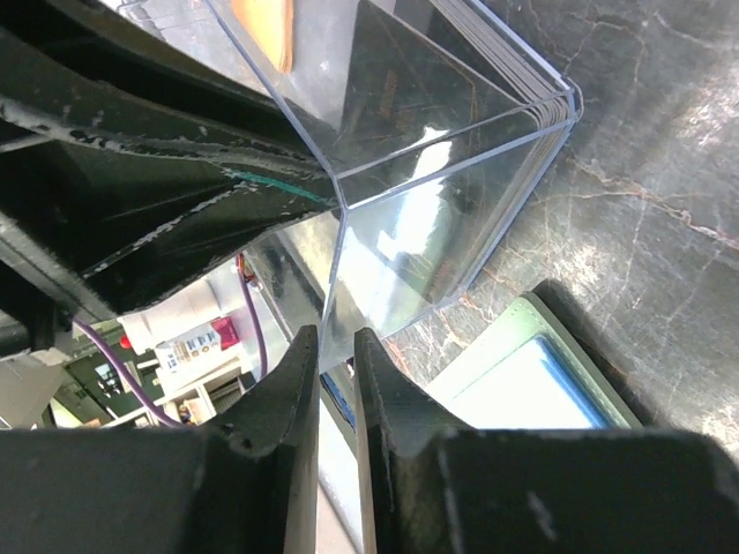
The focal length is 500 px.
Query: Under 1700 millimeters from the camera, the surface at (218,327)? Reply YES or NO.
Result: YES
Query: Compute the norm of the vector from the surface at (491,266) to the surface at (686,142). Measure in mm. No need to be exact. Just the number.
Result: 74
Query: So is the surface at (192,356) further from the camera than 2000 millimeters, would you say? Reply YES or NO.
Result: NO
Query: I wonder if the surface at (491,266) is further away from the camera than the surface at (669,209). Reply YES or NO.
Result: YES
Query: Estimate how far the surface at (434,359) lies from the surface at (218,327) in the physical scene. Measure in mm. No need to be exact. Just the number.
Result: 641
